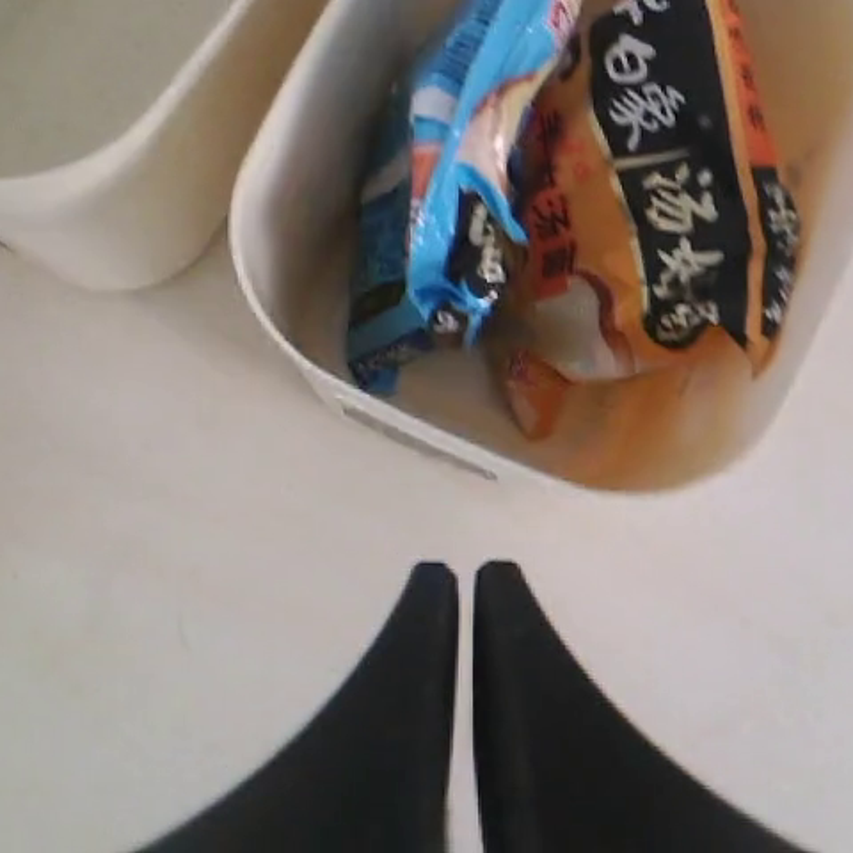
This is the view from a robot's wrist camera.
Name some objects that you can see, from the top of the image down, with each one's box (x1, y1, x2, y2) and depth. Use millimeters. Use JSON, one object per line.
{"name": "orange black snack bag", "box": [501, 0, 800, 437], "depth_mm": 313}
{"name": "blue snack bag", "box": [347, 0, 581, 395], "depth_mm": 250}

